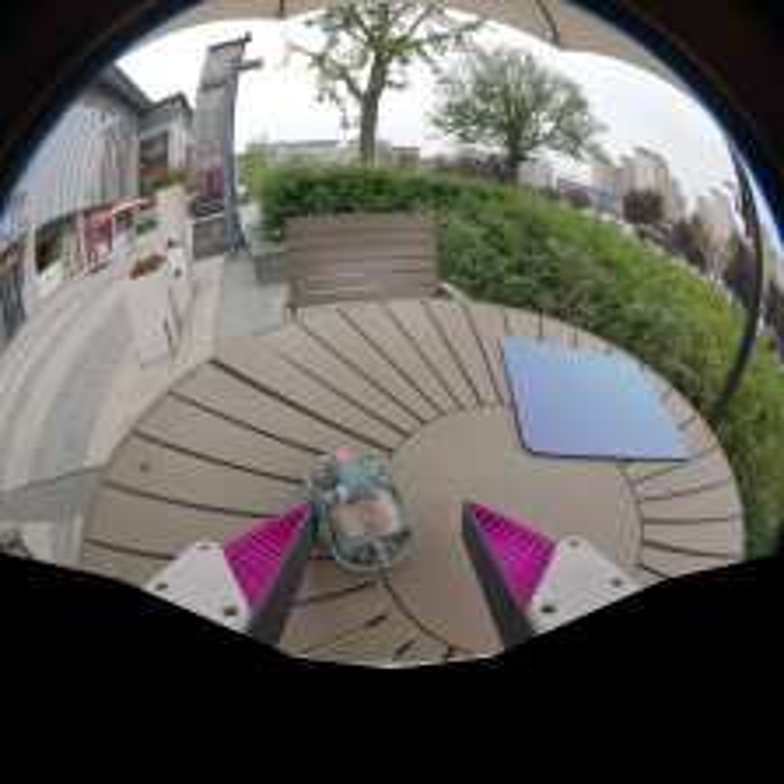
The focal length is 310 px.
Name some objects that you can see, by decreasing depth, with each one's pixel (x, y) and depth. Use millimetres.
1. green tree: [253, 159]; 3355 mm
2. white planter: [169, 201]; 3124 mm
3. white planter: [180, 260]; 2237 mm
4. white planter: [148, 299]; 1460 mm
5. brown wooden bench: [337, 257]; 871 mm
6. blue laptop: [568, 404]; 308 mm

